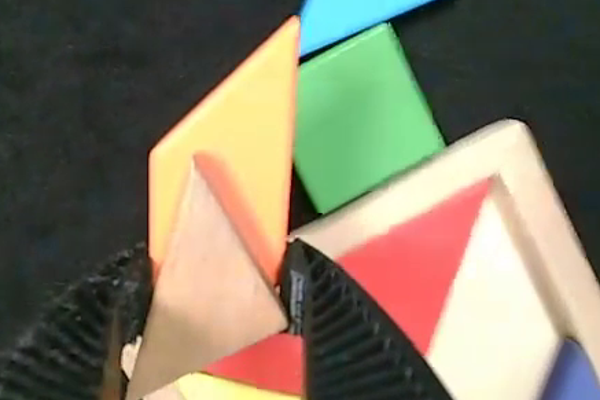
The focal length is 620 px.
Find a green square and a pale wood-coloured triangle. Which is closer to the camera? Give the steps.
Green square: at (364, 118), depth ≈ 15.6 cm
Pale wood-coloured triangle: at (214, 307), depth ≈ 12.2 cm
Compare the depths: 12.2 < 15.6
Closer to the camera: pale wood-coloured triangle
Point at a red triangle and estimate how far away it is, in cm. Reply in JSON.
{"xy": [407, 267], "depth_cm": 16.6}
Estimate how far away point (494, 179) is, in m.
0.17
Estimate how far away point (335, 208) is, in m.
0.16
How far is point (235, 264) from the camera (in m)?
0.12
